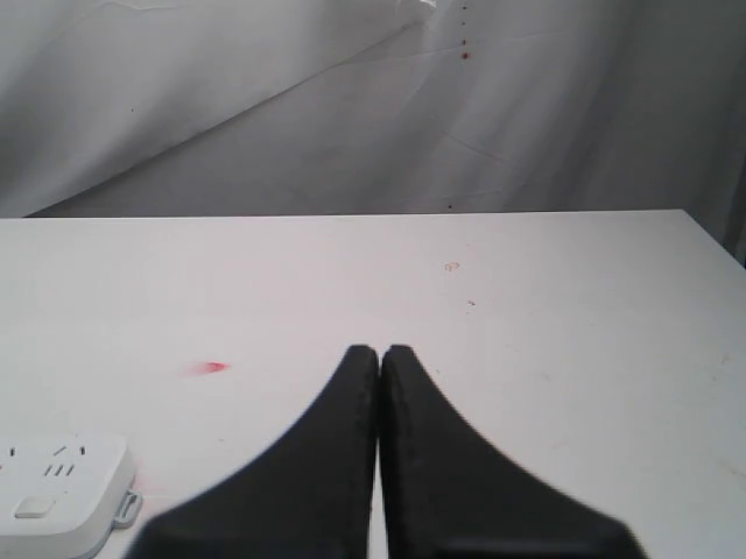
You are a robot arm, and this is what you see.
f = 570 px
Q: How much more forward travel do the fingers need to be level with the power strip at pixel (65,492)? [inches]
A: 5.8
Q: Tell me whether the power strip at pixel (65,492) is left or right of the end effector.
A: left
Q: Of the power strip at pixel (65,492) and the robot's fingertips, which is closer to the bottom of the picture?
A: the power strip at pixel (65,492)
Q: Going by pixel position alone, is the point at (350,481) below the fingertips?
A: yes
